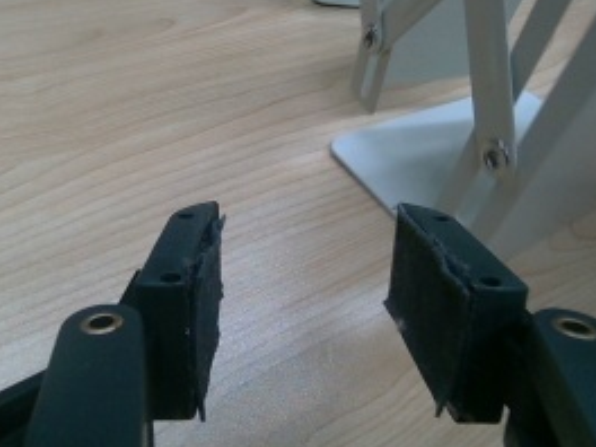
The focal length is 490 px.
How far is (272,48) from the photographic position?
0.274 metres

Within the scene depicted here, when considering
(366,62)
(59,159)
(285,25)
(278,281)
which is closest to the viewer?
(278,281)

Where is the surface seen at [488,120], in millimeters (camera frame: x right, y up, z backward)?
(63, 34, -167)

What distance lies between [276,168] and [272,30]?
0.402 feet

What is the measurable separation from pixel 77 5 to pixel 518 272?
0.270 metres

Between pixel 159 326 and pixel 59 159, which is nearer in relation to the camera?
pixel 159 326

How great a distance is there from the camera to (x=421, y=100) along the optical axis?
0.855 ft

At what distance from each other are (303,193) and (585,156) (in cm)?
10.2

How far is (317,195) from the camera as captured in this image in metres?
0.199

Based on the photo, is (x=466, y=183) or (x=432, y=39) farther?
(x=432, y=39)

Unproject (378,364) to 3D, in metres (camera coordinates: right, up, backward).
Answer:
(0.024, -0.043, -0.153)

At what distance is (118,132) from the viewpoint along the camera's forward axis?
0.206m

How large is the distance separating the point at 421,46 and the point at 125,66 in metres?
0.149

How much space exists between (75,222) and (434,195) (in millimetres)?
143

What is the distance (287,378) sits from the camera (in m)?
0.145

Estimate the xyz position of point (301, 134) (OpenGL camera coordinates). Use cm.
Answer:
(0.1, 4.1, -22.5)

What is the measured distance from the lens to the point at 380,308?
16.8cm

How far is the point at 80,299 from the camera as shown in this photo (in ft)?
0.493

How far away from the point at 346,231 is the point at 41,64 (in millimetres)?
171

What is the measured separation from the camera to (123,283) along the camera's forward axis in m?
0.157

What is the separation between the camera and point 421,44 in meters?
0.247

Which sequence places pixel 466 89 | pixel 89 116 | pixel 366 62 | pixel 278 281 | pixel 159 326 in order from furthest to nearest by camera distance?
1. pixel 466 89
2. pixel 366 62
3. pixel 89 116
4. pixel 278 281
5. pixel 159 326

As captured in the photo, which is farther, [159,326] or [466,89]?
[466,89]
